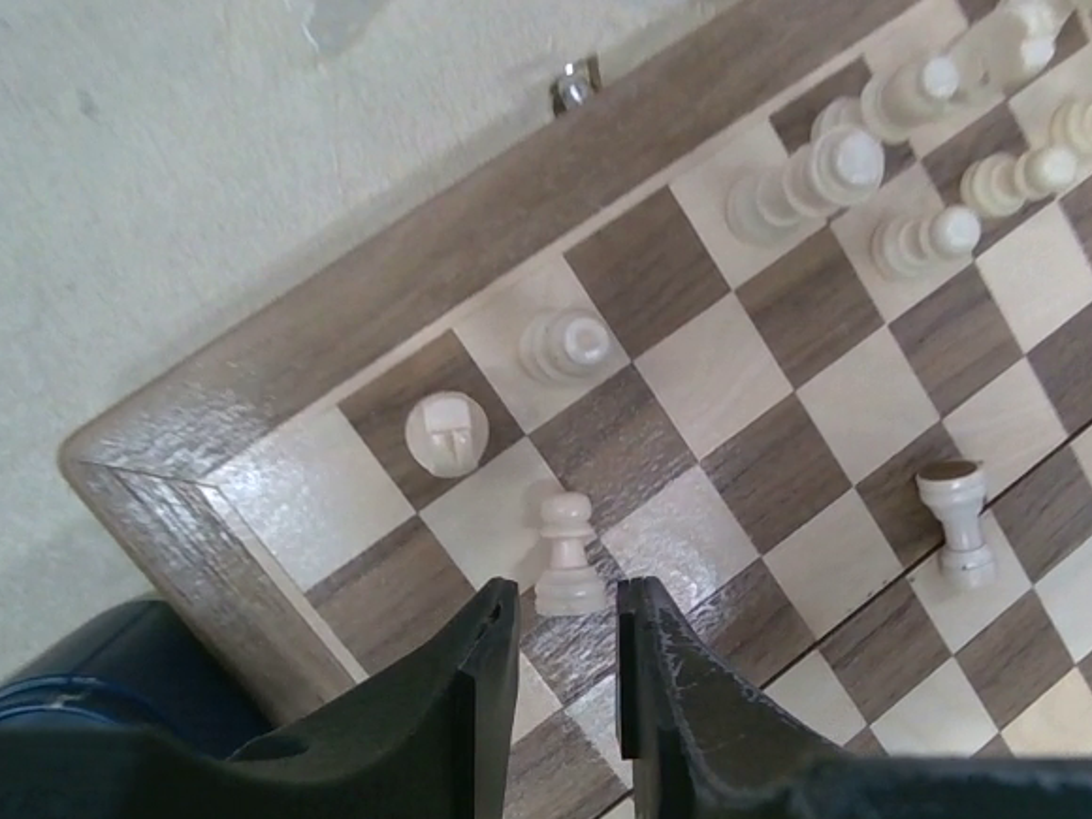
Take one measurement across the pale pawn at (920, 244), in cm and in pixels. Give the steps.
True span ≈ 2.5 cm
Edges: (874, 255), (979, 231)
Span in the image = sqrt((979 - 874)^2 + (255 - 231)^2) = 108 px
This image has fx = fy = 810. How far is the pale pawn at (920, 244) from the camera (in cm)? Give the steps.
Distance = focal length * true span / span in the image = 810 * 2.5 / 108 = 18.8 cm
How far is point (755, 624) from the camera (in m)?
0.21
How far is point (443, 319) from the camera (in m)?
0.18
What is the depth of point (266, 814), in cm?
4.3
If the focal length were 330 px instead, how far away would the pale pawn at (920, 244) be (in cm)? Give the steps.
Distance = focal length * true span / span in the image = 330 * 2.5 / 108 = 7.6 cm
